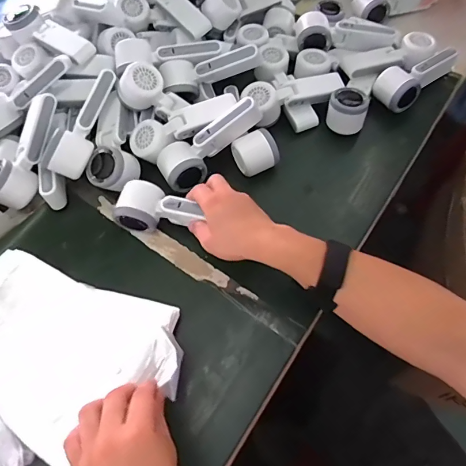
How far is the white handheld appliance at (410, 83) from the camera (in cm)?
67.2
